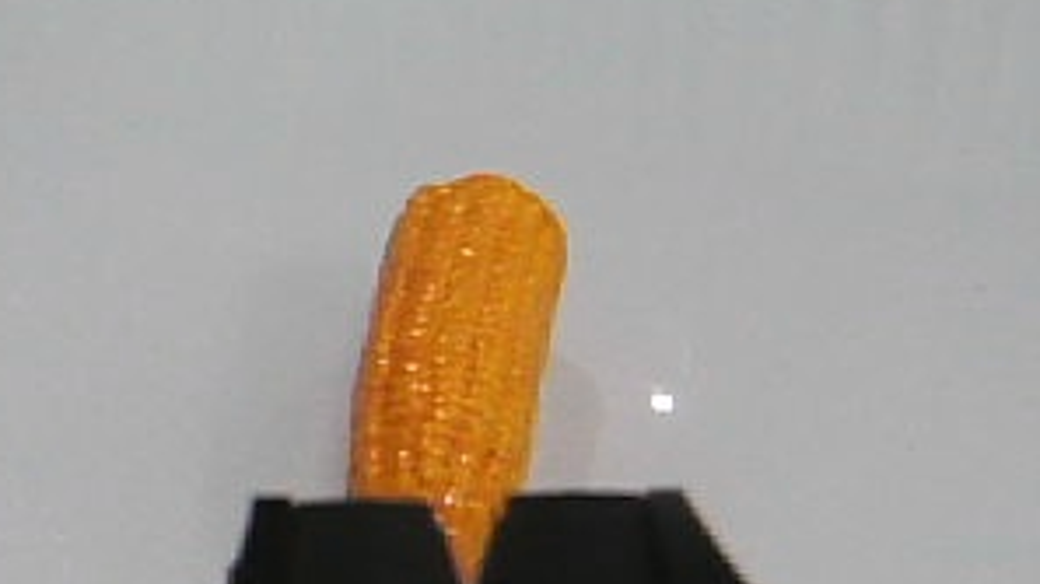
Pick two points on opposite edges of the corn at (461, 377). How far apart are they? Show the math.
True size ≈ 4.1 cm
Edge pixels: (361, 357), (539, 393)
Size in the image = sqrt((539 - 361)^2 + (393 - 357)^2) = 182 px
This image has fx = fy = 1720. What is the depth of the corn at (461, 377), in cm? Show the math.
Distance from the camera = focal length * true size / size in the image = 1720 * 4.1 / 182 = 38.7 cm
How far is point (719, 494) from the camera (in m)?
0.402
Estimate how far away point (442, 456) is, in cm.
35.3
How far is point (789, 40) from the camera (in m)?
0.632
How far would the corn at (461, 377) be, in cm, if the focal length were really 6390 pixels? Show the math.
Distance from the camera = focal length * true size / size in the image = 6390 * 4.1 / 182 = 144.0 cm
